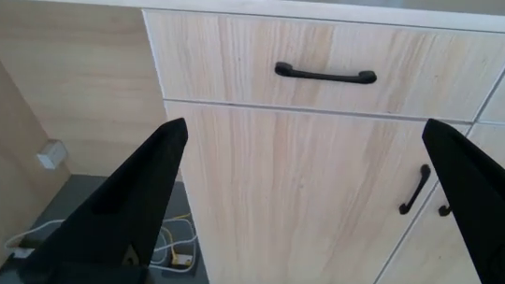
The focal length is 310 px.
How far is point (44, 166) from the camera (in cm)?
118.4
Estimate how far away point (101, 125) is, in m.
1.145
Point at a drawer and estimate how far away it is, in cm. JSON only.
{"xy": [438, 67], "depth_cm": 38.6}
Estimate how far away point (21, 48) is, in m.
0.951
